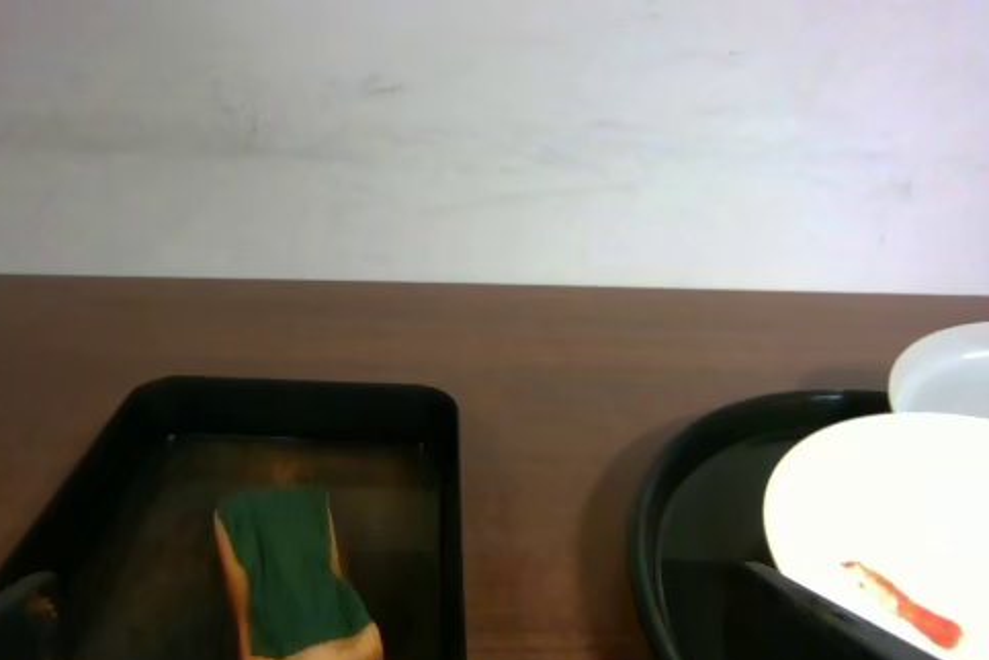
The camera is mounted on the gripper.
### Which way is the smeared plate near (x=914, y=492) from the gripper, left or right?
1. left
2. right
2

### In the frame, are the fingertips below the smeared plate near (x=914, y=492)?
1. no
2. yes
2

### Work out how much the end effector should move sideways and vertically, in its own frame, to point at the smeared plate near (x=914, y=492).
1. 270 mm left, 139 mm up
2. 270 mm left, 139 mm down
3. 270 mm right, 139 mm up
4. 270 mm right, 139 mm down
4

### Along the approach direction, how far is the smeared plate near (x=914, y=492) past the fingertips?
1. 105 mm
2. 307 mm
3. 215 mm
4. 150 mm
3

